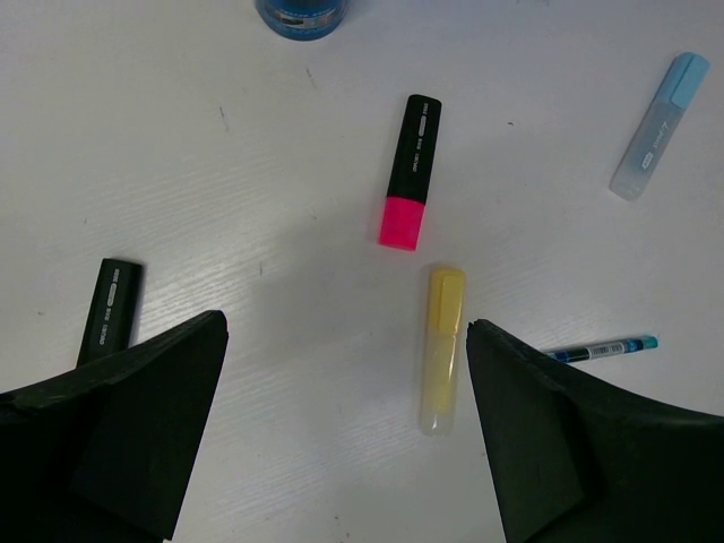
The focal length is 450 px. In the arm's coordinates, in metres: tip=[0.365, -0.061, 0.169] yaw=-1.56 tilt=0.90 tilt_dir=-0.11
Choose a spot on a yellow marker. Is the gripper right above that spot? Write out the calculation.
Yellow marker: at (446, 279)
Going straight down, the gripper lands at: (320, 302)
Error right in the picture ≈ 0.085 m
Error up in the picture ≈ 0.016 m
Picture right, in the arm's axes = (cos(yaw), sin(yaw)) = (cos(-1.56), sin(-1.56)) = (0.011, -1.000)
Picture up, in the arm's axes = (-sin(yaw), cos(yaw)) = (1.000, 0.011)
Move = error right · picture right + error up · picture up = 0.085 · (0.011, -1.000) + 0.016 · (1.000, 0.011) = (0.017, -0.085) m
Target = tip + move = (0.365, -0.061) + (0.017, -0.085) = (0.382, -0.146) m
Length of the move = √(0.017² + (-0.085)²) = 0.087 m
Lined up (within 0.02 m)? 0.087 ≥ 0.02, so no
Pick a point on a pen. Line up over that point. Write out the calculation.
Pen: at (647, 342)
Going straight down, the gripper lands at: (320, 302)
Error right in the picture ≈ 0.251 m
Error up in the picture ≈ -0.030 m
Picture right, in the arm's axes = (cos(yaw), sin(yaw)) = (cos(-1.56), sin(-1.56)) = (0.011, -1.000)
Picture up, in the arm's axes = (-sin(yaw), cos(yaw)) = (1.000, 0.011)
Move = error right · picture right + error up · picture up = 0.251 · (0.011, -1.000) + (-0.030) · (1.000, 0.011) = (-0.027, -0.251) m
Target = tip + move = (0.365, -0.061) + (-0.027, -0.251) = (0.338, -0.312) m
Length of the move = √((-0.027)² + (-0.251)²) = 0.252 m
Lined up before the move (within 0.02 m)? 0.252 ≥ 0.02, so no
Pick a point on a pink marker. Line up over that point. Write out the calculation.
Pink marker: at (405, 192)
Going straight down, the gripper lands at: (320, 302)
Error right in the picture ≈ 0.055 m
Error up in the picture ≈ 0.074 m
Picture right, in the arm's axes = (cos(yaw), sin(yaw)) = (cos(-1.56), sin(-1.56)) = (0.011, -1.000)
Picture up, in the arm's axes = (-sin(yaw), cos(yaw)) = (1.000, 0.011)
Move = error right · picture right + error up · picture up = 0.055 · (0.011, -1.000) + 0.074 · (1.000, 0.011) = (0.075, -0.054) m
Target = tip + move = (0.365, -0.061) + (0.075, -0.054) = (0.440, -0.115) m
Length of the move = √(0.075² + (-0.054)²) = 0.092 m
Lined up before the move (within 0.02 m)? 0.092 ≥ 0.02, so no
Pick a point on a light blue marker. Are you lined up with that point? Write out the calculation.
Light blue marker: at (687, 72)
Going straight down, the gripper lands at: (320, 302)
Error right in the picture ≈ 0.267 m
Error up in the picture ≈ 0.170 m
Picture right, in the arm's axes = (cos(yaw), sin(yaw)) = (cos(-1.56), sin(-1.56)) = (0.011, -1.000)
Picture up, in the arm's axes = (-sin(yaw), cos(yaw)) = (1.000, 0.011)
Move = error right · picture right + error up · picture up = 0.267 · (0.011, -1.000) + 0.170 · (1.000, 0.011) = (0.173, -0.265) m
Target = tip + move = (0.365, -0.061) + (0.173, -0.265) = (0.538, -0.326) m
Length of the move = √(0.173² + (-0.265)²) = 0.316 m
Lined up (within 0.02 m)? 0.316 ≥ 0.02, so no
